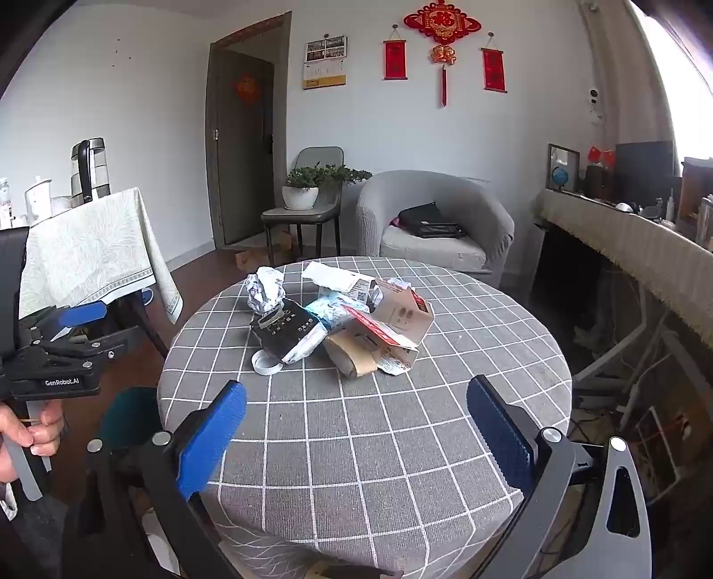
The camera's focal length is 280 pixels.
The segment joining the torn pink carton at pixel (397, 316) and the grey armchair at pixel (436, 251) has a length of 0.927 metres.
The range from the camera to the round table at pixel (357, 446) is 0.184 metres.
The torn pink carton at pixel (397, 316) lies at roughly 0.278 metres from the camera.
Of the pair the black snack bag at pixel (292, 334) and the grey armchair at pixel (436, 251), the one farther out is the grey armchair.
The white box at pixel (341, 279) has a depth from the camera of 0.328 metres.
